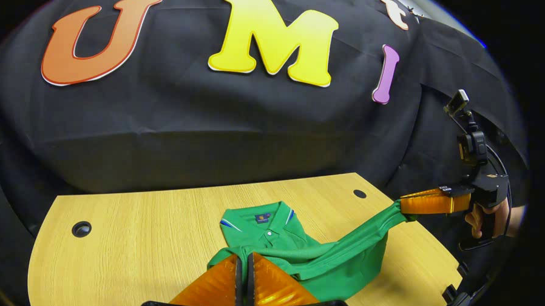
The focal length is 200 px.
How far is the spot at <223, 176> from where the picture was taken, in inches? Approximately 19.6 inches
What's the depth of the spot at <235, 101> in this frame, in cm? Approximately 42.2 centimetres
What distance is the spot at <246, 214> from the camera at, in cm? Approximately 40.8 centimetres
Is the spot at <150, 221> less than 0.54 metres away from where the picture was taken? Yes
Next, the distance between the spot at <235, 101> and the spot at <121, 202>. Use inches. Approximately 15.2 inches
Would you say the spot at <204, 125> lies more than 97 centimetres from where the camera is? No
